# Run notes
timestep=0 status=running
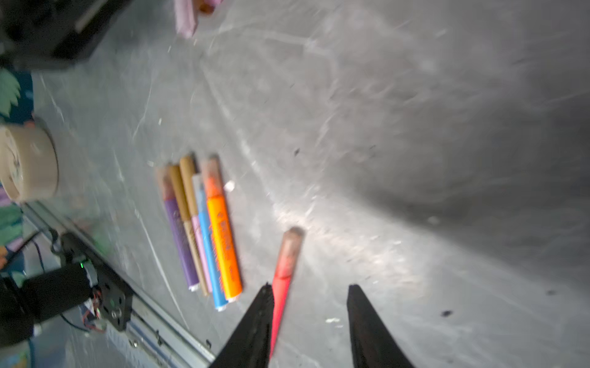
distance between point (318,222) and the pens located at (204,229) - 11.8cm
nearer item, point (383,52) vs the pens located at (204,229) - point (383,52)
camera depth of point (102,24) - 17.1cm
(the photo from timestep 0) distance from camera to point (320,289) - 17.7cm
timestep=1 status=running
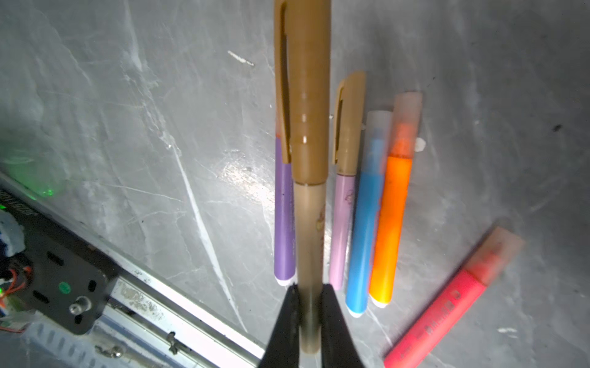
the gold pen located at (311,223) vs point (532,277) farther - point (532,277)
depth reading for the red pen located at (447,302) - 14.1cm
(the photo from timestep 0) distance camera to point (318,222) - 17.1cm
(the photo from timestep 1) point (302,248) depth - 7.8cm
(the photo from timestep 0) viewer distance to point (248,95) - 18.6cm
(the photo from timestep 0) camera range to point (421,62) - 13.1cm
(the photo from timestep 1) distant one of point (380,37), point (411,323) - point (411,323)
